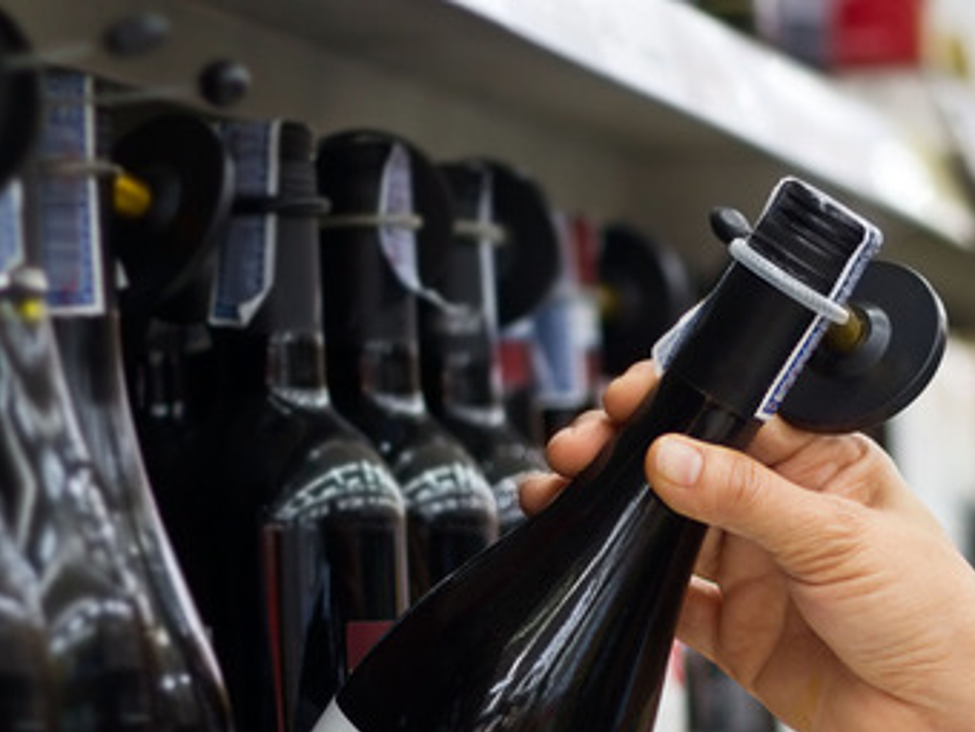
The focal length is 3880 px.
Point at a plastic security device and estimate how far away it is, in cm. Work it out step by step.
Pixel: (855, 340)
Edge pixels: (715, 210), (916, 394)
Size in pixels = √((916 - 715)² + (394 - 210)²) = 273 px
Physical size ≈ 7.5 cm
Depth = focal length × physical size / size in pixels = 3880 × 7.5 / 273 = 106.6 cm
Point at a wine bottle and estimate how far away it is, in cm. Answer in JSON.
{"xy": [176, 667], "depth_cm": 93.1}
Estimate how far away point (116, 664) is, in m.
0.889
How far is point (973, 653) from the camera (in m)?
1.170
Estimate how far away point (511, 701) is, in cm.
105.2
